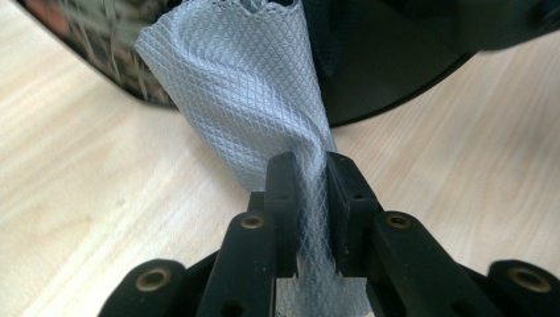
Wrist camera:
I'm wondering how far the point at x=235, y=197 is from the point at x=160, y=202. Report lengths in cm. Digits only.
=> 3.7
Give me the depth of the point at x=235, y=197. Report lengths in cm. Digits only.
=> 14.6
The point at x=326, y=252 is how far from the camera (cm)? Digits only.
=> 8.7
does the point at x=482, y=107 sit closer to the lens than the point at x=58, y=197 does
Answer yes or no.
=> no
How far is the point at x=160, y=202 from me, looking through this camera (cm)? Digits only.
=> 14.1
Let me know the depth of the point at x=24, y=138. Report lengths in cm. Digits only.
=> 14.2
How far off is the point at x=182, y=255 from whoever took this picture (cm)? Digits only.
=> 13.4
